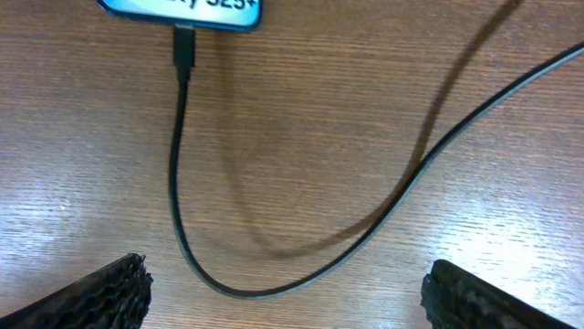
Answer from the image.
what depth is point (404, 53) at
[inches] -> 6 inches
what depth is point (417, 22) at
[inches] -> 6 inches
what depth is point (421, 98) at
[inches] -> 6 inches
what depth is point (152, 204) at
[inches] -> 7 inches
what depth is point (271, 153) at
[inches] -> 7 inches
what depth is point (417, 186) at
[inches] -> 7 inches
